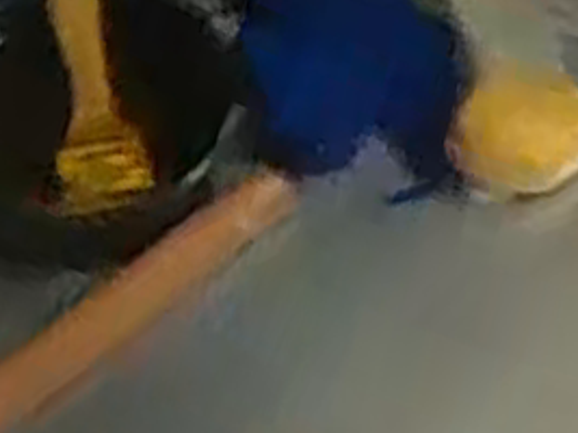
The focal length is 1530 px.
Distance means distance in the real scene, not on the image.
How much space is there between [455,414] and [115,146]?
389mm

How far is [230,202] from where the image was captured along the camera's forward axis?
2.356 ft

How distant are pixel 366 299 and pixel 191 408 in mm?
139

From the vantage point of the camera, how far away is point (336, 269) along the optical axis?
0.983m

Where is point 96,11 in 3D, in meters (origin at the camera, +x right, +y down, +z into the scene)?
(-0.088, -0.094, 0.706)

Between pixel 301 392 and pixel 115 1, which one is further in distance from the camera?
pixel 301 392

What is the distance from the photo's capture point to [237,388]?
3.354ft

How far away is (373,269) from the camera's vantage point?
0.980m

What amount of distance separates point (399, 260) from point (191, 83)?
28.5 centimetres

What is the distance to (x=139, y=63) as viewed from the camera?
71.8cm

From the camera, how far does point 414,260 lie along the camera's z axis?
38.05 inches

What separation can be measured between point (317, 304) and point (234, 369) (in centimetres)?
7.2

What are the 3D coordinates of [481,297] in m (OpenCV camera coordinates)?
(0.123, 0.052, 0.974)

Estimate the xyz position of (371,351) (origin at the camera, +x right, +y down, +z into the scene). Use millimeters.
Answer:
(54, 89, 1009)

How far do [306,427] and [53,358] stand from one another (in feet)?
1.136

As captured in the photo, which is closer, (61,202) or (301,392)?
(61,202)

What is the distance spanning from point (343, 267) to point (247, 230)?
26.6 centimetres

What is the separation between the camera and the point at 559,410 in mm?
999

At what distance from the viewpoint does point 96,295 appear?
2.346ft

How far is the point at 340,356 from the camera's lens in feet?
3.322
